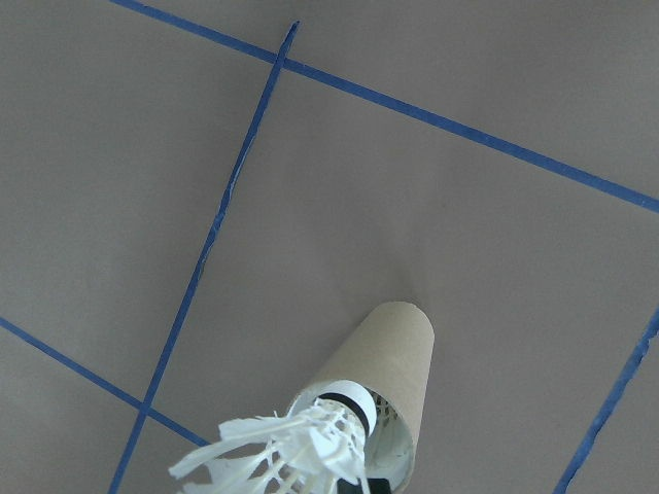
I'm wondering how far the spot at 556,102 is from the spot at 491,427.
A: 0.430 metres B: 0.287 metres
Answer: B
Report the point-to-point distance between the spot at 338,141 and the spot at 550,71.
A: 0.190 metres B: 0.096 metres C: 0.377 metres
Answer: A
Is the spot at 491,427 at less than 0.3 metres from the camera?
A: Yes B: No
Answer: B
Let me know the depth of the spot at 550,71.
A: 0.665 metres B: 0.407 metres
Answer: B
